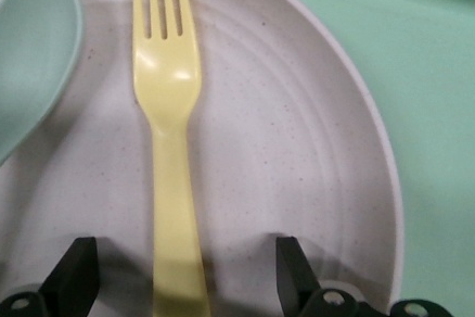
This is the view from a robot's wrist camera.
<question>How far left or right should I steer the arm to line up with the plate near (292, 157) in centimetres? Format: JSON Positive means right.</question>
<answer>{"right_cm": 3.9}</answer>
<question>how far ahead of the gripper tips is the tray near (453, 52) along its axis
Use centimetres. Format: JSON</question>
<answer>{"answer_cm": 0.9}</answer>
<question>Robot, how far are your fingertips from the fork in centimetres? Format: JSON</question>
<answer>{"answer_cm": 7.1}</answer>
<question>What planar nudge makes the fingers point straight at the tray in centimetres? Format: JSON Positive means right and up.</question>
<answer>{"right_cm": 10.5, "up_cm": 7.8}</answer>
<question>Estimate the gripper-frame move that brings the fingertips to the spoon. Use centimetres. Format: JSON Use signs: + is right and up and forward.</question>
<answer>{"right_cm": -5.5, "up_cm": 8.2, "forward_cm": -0.2}</answer>
<question>Is it an upward or downward move in the gripper's image to point at the plate? Format: JSON</question>
<answer>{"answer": "up"}</answer>
